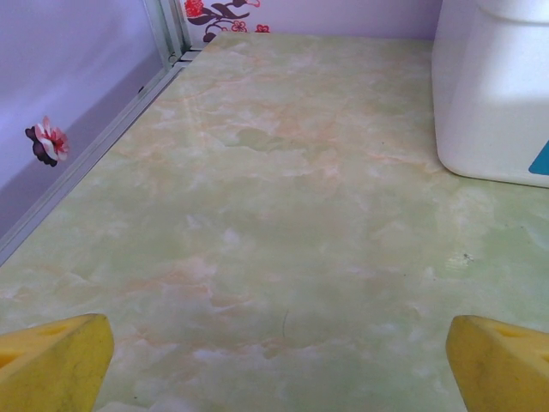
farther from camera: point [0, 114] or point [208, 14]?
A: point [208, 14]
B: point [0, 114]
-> A
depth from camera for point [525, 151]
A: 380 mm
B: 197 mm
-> B
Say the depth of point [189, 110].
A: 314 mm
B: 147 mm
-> A
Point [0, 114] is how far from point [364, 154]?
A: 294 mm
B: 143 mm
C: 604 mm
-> A
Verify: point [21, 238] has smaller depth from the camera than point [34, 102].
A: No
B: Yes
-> B
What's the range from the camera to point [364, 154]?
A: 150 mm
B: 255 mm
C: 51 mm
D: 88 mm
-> B
